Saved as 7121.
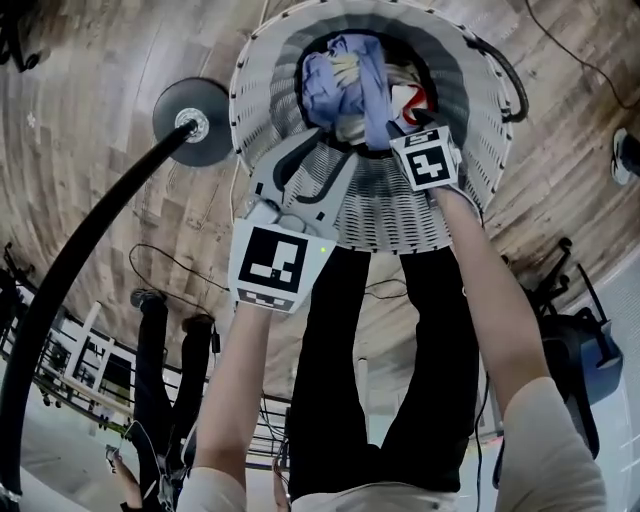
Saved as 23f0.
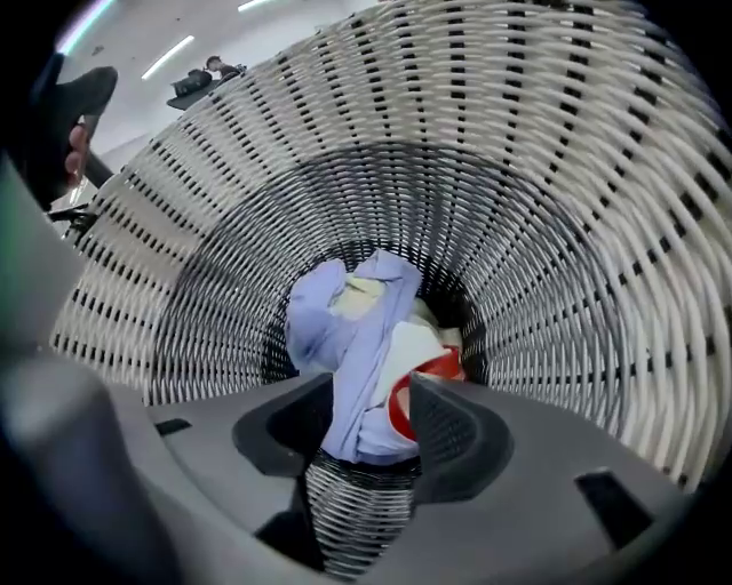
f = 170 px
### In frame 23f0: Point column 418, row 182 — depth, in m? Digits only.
0.166

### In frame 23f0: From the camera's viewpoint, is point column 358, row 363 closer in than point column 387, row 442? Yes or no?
no

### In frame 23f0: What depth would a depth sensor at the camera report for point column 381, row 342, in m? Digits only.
0.200

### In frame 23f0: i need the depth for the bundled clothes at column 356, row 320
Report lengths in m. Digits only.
0.245

